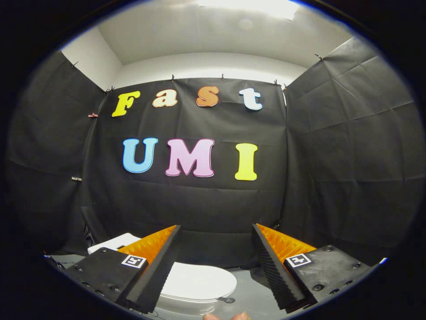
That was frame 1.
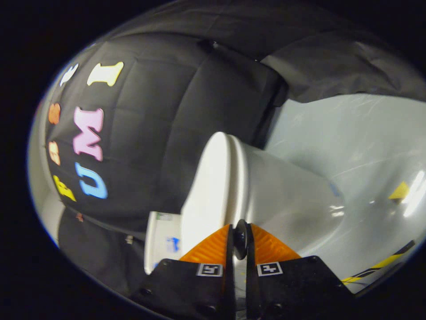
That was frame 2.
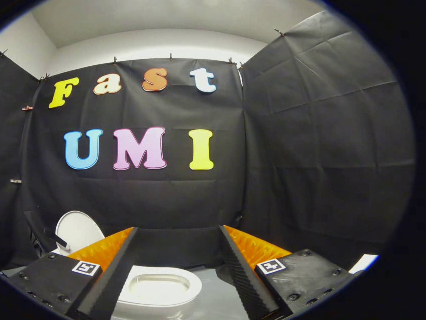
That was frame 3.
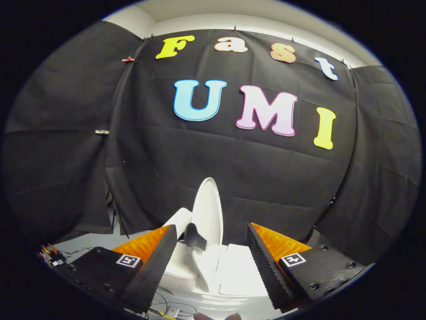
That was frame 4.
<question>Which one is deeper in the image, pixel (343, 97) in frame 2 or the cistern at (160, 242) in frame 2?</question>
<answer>The cistern at (160, 242) in frame 2 is further.</answer>
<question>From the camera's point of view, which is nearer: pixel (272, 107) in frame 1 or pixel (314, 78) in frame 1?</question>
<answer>Pixel (314, 78) in frame 1, it seems.</answer>
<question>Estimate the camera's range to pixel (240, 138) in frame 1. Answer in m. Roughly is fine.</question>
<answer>It's about 1.07 m away.</answer>
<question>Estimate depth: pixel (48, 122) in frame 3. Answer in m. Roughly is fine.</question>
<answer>That's 0.73 m.</answer>
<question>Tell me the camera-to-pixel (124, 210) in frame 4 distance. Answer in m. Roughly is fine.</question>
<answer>1.06 m, roughly.</answer>
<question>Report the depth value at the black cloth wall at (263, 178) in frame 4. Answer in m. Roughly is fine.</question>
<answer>Maybe 0.85 m.</answer>
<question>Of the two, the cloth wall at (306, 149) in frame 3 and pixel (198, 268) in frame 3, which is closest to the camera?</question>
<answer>The cloth wall at (306, 149) in frame 3 is nearer.</answer>
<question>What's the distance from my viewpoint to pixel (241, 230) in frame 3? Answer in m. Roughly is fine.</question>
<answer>It's roughly 1.14 m from the lens.</answer>
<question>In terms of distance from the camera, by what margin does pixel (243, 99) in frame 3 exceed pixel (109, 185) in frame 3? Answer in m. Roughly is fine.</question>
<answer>Estimated 0.30 m.</answer>
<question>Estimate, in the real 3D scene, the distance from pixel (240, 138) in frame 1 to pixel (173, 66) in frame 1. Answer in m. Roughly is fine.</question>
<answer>My estimate is 1.28 m.</answer>
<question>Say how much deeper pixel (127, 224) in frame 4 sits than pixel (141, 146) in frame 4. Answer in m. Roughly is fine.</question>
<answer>0.15 m, approximately.</answer>
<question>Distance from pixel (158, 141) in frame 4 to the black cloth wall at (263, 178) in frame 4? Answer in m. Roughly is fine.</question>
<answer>Around 0.75 m.</answer>
